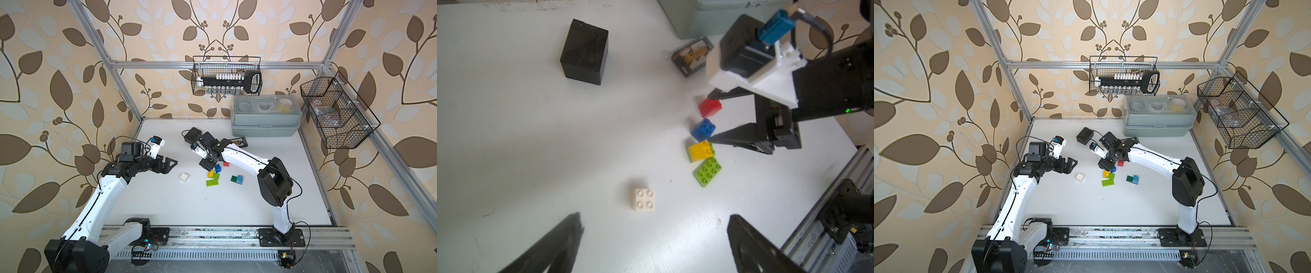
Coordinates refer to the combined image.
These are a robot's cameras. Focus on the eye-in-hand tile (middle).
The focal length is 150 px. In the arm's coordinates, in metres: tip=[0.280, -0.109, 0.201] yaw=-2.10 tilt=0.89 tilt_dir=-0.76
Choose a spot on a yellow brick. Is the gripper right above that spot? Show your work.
Yellow brick: at (700, 151)
Going straight down, the gripper lands at: (625, 209)
Gap right in the image: about 0.138 m
Gap up in the image: about 0.099 m
Image right, in the arm's axes = (cos(yaw), sin(yaw)) = (cos(-2.10), sin(-2.10)) = (-0.505, -0.863)
Image up, in the arm's axes = (-sin(yaw), cos(yaw)) = (0.863, -0.505)
Move = gap right * image right + gap up * image up = 0.138 * (-0.505, -0.863) + 0.099 * (0.863, -0.505) = (0.016, -0.169) m
New position = tip + move = (0.280, -0.109) + (0.016, -0.169) = (0.296, -0.278) m
Distance to move = sqrt(0.016^2 + (-0.169)^2) = 0.170 m
Lined up (within 0.02 m)? 0.170 >= 0.02, so no
